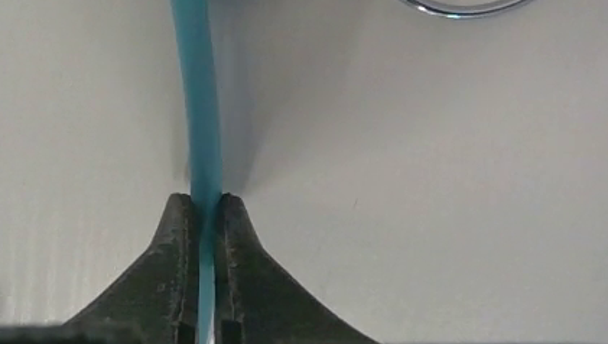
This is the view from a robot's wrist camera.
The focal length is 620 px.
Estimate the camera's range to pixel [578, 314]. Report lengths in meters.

approx. 0.166 m

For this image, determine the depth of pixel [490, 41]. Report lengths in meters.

approx. 0.137 m

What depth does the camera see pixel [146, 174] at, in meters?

approx. 0.153 m

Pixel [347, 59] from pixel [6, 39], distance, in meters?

approx. 0.080 m

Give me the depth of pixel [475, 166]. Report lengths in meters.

approx. 0.150 m

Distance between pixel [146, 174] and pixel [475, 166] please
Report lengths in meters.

approx. 0.078 m

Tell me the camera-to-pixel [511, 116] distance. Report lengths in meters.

approx. 0.144 m

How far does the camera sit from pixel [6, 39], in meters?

approx. 0.138 m

